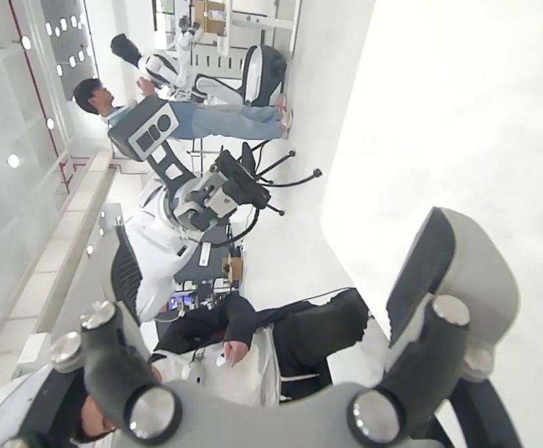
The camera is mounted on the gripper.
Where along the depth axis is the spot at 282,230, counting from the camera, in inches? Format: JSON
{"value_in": 118.1}

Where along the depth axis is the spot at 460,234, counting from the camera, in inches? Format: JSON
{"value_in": 3.2}

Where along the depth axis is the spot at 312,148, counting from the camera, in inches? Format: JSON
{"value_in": 87.9}

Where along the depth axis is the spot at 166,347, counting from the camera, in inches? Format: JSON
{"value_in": 49.6}

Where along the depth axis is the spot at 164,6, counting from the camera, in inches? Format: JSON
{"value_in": 205.8}

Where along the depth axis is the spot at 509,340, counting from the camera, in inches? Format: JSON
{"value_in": 10.0}

